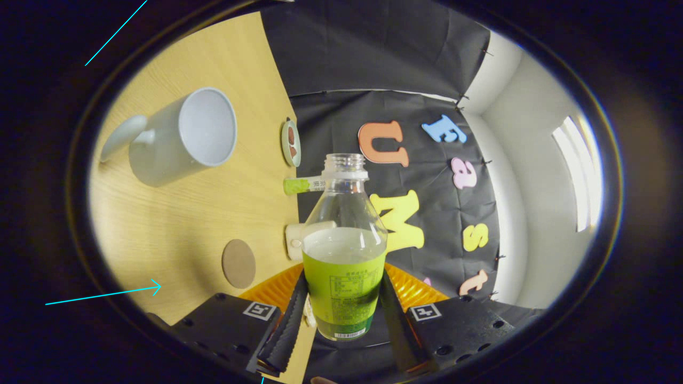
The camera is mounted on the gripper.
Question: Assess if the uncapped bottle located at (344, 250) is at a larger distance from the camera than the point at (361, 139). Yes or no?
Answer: No.

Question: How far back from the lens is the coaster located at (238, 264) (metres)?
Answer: Its depth is about 0.28 m.

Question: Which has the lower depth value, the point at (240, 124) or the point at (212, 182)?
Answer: Should be the point at (212, 182).

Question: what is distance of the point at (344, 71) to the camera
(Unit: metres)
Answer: About 0.78 m.

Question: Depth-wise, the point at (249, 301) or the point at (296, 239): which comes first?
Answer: The point at (249, 301) sits closer.

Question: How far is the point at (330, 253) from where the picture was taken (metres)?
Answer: Somewhere near 0.10 m.

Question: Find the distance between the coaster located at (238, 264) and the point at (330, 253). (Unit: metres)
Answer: Straight line: 0.31 m.

